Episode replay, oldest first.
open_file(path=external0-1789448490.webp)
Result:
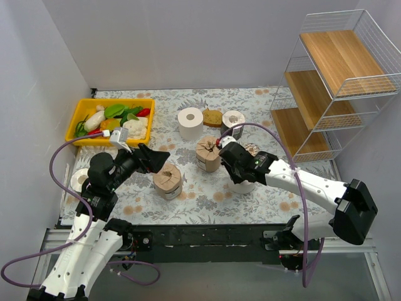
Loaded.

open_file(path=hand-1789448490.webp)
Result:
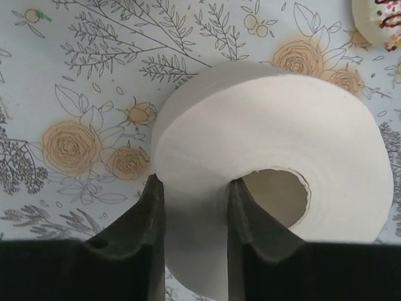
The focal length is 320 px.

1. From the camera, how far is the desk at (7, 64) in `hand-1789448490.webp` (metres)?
0.205
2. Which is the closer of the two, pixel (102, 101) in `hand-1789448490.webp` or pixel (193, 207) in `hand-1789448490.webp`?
pixel (193, 207) in `hand-1789448490.webp`
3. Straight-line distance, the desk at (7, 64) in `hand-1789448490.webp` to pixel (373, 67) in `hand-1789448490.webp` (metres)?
0.258
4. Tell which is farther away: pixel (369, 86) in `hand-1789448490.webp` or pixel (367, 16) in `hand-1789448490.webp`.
pixel (369, 86) in `hand-1789448490.webp`
